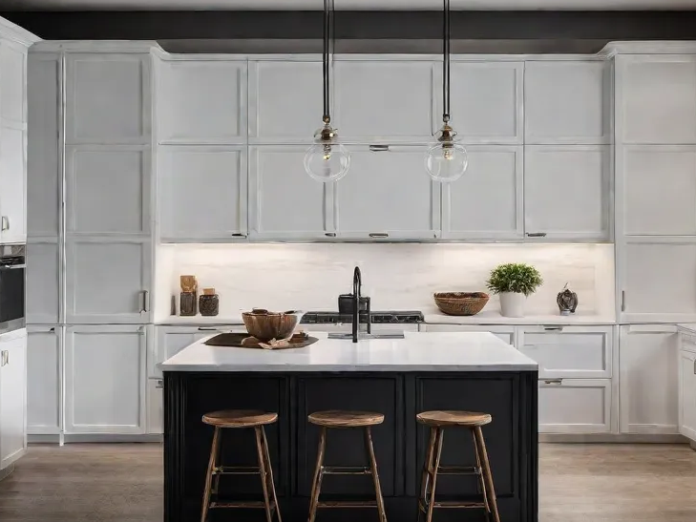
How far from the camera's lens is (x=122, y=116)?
18.4ft

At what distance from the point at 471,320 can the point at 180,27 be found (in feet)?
9.65

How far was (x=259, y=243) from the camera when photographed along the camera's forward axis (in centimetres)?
596

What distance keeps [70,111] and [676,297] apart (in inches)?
173

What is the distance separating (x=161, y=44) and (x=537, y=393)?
3813mm

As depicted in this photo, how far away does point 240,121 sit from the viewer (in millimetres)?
5730

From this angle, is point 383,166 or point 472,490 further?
point 383,166

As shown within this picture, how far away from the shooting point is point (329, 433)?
3847mm

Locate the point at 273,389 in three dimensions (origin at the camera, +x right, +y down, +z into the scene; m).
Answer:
(-0.35, 0.61, 3.87)

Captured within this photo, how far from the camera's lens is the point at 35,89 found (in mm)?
5595

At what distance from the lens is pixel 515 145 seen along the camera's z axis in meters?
5.69

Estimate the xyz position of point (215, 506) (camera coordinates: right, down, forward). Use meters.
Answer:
(-0.60, 1.11, 3.70)

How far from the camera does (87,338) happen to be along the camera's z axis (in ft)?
18.4

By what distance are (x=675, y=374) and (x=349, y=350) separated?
2766mm

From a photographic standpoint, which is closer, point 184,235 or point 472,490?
point 472,490

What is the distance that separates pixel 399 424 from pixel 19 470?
2.63 meters

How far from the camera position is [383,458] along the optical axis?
12.7ft

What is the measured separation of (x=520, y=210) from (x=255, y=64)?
2.16m

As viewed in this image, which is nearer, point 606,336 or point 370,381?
point 370,381

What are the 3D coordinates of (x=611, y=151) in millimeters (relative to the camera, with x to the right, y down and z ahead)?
(1846, -769, 5581)

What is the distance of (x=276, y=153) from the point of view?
5731mm
